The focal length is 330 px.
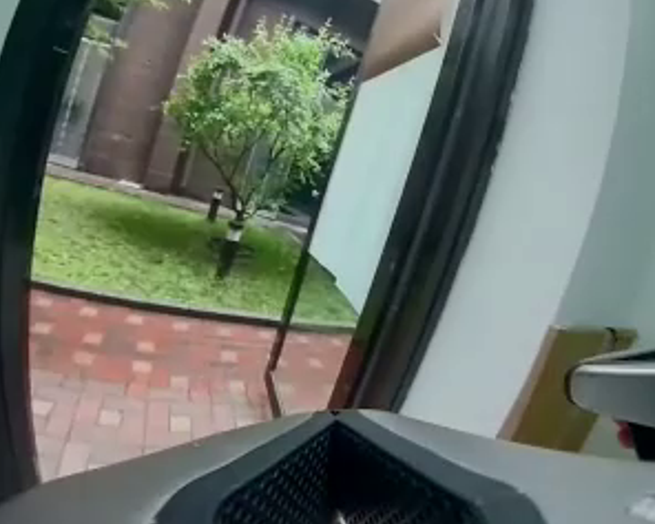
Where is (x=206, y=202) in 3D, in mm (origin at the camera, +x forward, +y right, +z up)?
(6580, -2508, 1219)

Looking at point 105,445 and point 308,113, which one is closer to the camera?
point 105,445

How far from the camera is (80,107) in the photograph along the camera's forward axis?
5.20 metres

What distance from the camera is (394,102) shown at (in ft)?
3.28

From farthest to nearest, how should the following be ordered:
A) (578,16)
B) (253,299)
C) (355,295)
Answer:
(253,299) > (355,295) > (578,16)

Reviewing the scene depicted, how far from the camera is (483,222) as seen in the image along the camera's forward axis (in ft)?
2.39

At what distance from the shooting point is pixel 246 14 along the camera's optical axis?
5.70 meters

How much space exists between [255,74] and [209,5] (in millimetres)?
4086

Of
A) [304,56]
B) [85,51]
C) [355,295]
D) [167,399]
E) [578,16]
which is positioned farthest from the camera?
[85,51]

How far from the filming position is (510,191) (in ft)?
2.22

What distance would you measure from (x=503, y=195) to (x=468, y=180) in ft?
0.29

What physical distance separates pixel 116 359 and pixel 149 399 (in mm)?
329

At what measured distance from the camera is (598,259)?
51.9 centimetres

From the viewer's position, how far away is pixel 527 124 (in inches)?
25.38

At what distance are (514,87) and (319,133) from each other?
2955mm

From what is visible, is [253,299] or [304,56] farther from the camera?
[304,56]

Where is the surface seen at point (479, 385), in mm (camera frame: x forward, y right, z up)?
(673, 326, -273)

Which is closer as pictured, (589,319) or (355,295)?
(589,319)

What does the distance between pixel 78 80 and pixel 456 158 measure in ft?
24.52

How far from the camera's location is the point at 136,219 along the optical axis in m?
3.76

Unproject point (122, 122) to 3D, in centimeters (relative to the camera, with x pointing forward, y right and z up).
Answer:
(559.3, -406.6, 269.7)

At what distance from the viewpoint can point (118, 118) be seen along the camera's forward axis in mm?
5529

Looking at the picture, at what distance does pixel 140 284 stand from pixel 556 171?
255.9 centimetres
